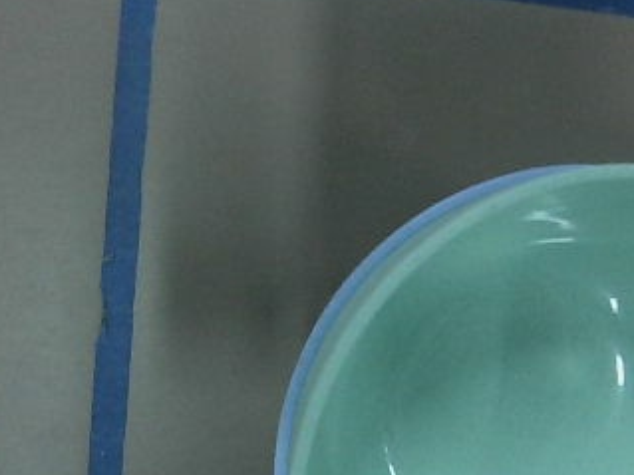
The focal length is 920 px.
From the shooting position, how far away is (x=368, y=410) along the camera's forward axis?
0.27 m

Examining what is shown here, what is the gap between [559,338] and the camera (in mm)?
279

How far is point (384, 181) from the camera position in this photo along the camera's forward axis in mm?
284

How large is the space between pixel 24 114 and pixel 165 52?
0.04 metres

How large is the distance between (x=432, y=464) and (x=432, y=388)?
24mm

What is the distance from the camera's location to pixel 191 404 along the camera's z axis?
0.28 metres

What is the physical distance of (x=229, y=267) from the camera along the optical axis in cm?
27.9

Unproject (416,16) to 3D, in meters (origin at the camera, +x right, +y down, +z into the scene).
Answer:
(0.030, -0.067, 0.282)

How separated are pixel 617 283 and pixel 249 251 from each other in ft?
0.36

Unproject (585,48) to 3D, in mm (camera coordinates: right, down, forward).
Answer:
(85, -59, 289)

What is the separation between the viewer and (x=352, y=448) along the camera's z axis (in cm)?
26.7

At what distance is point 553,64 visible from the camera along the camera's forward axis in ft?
0.95

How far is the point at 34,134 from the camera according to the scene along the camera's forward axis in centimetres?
27.1

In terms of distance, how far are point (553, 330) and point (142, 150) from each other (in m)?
0.14

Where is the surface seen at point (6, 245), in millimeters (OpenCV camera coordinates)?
(-90, 2, 272)

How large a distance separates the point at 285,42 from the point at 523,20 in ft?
0.24

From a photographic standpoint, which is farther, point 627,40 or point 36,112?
point 627,40

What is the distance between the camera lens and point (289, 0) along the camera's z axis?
0.909 feet
